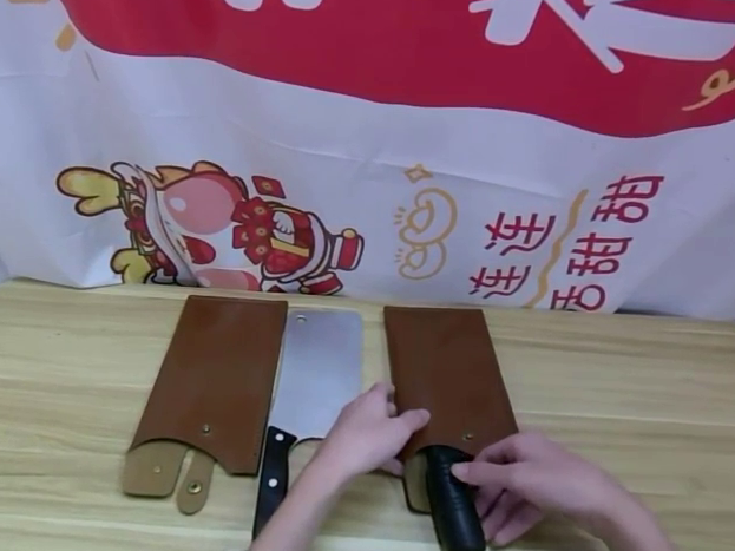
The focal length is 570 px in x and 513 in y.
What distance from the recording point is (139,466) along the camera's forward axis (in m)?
0.52

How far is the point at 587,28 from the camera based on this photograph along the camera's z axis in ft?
1.44

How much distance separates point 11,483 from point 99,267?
0.28 metres

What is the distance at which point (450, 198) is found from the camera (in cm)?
57.3

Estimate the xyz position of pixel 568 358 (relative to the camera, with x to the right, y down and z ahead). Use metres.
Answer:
(0.223, 0.101, 0.645)

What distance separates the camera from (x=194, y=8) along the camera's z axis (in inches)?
17.22

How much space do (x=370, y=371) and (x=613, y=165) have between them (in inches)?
13.21

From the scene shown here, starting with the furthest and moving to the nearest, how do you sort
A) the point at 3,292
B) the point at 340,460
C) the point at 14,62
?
the point at 3,292, the point at 14,62, the point at 340,460

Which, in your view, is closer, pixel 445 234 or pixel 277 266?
pixel 445 234

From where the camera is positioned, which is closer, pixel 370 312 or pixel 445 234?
pixel 445 234

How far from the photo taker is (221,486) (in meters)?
0.51

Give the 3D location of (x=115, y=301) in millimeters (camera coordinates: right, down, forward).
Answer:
(-303, 35, 672)

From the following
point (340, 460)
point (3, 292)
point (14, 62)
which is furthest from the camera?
point (3, 292)

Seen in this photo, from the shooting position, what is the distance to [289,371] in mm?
610

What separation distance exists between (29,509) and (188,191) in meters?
0.34

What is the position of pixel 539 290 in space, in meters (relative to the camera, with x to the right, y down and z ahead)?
(0.205, 0.020, 0.686)

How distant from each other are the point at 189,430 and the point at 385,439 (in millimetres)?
203

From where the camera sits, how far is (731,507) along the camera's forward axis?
1.770ft

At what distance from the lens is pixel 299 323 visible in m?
0.66

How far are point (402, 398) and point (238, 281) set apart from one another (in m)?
0.25

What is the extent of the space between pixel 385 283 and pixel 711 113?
371 millimetres

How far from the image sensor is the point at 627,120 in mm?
511
